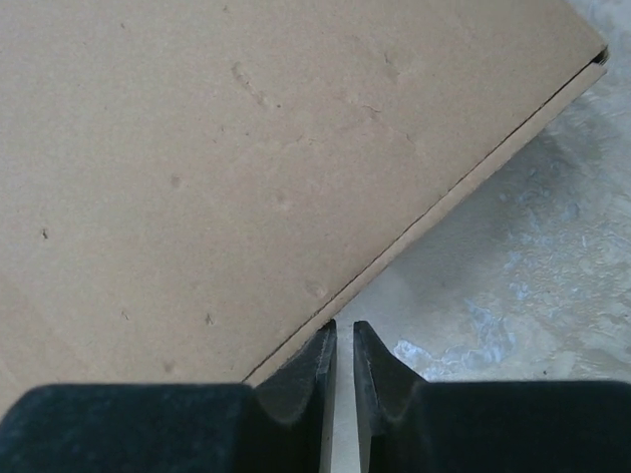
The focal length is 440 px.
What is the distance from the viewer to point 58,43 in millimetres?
155

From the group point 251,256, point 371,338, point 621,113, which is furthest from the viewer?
point 621,113

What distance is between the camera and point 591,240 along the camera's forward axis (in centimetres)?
17.6

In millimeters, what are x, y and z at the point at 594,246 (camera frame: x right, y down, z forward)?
(119, 4, 176)

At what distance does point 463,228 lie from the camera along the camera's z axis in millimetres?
193

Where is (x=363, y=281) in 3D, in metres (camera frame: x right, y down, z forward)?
(0.016, 0.014, 0.138)

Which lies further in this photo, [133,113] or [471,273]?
[471,273]

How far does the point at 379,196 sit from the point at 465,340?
0.100 metres

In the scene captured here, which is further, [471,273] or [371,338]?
[471,273]

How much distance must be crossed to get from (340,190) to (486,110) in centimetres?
5.0

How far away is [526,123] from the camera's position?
0.409 ft

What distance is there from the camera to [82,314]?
0.153 meters

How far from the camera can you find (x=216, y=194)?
143mm

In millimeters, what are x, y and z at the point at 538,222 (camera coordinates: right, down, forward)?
(97, -6, 183)

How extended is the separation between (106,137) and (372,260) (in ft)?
0.319

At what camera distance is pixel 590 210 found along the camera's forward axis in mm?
176

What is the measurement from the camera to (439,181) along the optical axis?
0.423ft

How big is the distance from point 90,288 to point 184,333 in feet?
0.120

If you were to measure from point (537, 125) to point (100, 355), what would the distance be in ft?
0.519

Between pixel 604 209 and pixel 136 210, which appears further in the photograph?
pixel 604 209

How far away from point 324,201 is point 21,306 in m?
0.112

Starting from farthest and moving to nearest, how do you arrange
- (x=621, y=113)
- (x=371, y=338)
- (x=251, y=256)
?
(x=621, y=113)
(x=251, y=256)
(x=371, y=338)

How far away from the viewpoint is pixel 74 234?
6.04 inches
